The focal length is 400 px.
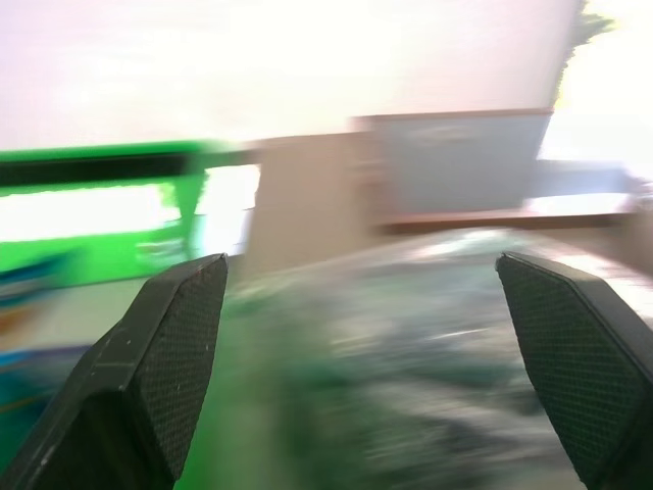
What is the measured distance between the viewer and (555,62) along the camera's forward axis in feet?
2.039

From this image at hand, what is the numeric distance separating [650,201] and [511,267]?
40.8 cm

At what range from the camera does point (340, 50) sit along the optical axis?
55.5cm

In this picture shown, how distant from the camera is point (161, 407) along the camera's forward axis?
0.064 metres

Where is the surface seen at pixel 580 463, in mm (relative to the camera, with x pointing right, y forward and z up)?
(45, 70, -39)

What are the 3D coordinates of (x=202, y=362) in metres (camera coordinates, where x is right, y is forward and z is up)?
(-0.025, 0.083, -0.024)

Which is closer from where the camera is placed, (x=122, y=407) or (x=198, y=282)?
(x=122, y=407)

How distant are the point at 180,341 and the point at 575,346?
0.232 feet

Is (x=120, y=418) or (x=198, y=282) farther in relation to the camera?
(x=198, y=282)

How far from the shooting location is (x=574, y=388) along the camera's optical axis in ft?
0.236

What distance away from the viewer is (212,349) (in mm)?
91

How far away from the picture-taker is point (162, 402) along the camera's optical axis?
0.064 metres

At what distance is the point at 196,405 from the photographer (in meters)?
0.080

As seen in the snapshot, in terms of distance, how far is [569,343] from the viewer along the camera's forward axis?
0.241 feet

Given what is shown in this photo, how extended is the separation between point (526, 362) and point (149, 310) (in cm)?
7.9

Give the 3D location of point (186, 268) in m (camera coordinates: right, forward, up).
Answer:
(-0.030, 0.087, -0.005)

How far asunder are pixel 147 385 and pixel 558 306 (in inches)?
2.92

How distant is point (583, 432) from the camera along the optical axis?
7.0cm
